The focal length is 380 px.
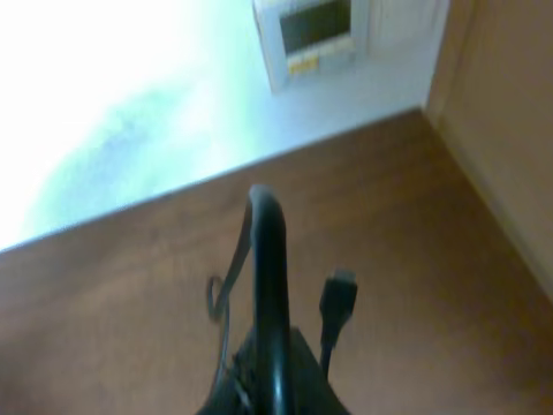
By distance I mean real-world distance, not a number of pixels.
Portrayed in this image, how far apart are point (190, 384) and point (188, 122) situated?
33.7cm

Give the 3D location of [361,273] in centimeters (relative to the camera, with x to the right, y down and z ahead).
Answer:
(11.3, 8.9, 50.0)

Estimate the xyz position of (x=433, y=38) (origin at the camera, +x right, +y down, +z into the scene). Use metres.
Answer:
(0.212, -0.227, 0.499)

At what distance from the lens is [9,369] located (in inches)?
20.17

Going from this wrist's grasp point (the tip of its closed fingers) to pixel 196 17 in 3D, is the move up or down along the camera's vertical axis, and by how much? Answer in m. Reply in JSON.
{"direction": "up", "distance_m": 0.231}

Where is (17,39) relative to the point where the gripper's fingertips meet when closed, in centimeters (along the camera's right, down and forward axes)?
(-24.6, -19.4, 25.8)

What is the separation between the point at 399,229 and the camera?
520mm

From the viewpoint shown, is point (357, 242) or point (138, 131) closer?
point (138, 131)

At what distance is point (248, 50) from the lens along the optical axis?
0.434 metres

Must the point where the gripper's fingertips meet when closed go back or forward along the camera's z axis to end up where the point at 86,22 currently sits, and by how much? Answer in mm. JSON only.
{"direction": "forward", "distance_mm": 264}

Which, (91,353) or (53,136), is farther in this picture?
(91,353)

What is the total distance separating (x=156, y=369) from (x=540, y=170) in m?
0.519

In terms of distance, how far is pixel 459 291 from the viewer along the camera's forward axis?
47.1cm

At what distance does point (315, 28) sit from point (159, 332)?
0.430 meters

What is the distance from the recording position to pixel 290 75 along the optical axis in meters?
0.470

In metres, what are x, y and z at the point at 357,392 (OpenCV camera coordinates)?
(0.095, 0.216, 0.435)

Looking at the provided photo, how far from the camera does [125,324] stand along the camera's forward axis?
51.6cm

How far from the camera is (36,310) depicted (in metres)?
0.547

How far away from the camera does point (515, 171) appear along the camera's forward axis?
17.75 inches

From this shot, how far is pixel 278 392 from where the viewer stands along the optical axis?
6.3 centimetres

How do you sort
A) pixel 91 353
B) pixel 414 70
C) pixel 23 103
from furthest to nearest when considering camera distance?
pixel 414 70 → pixel 91 353 → pixel 23 103

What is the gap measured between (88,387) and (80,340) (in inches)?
2.57

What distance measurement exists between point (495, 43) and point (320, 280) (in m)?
0.349

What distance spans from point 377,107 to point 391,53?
0.100m

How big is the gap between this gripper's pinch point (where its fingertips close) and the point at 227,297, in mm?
425

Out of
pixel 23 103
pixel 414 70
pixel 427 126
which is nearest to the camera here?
pixel 23 103

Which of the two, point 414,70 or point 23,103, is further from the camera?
point 414,70
